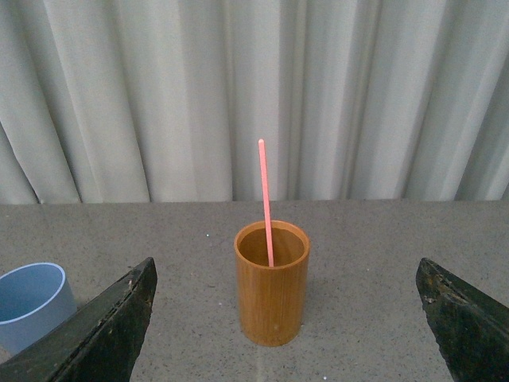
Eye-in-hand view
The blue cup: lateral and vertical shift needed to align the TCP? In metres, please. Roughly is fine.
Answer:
0.21 m to the left, 0.17 m down
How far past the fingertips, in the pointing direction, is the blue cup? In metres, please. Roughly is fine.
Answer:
about 0.13 m
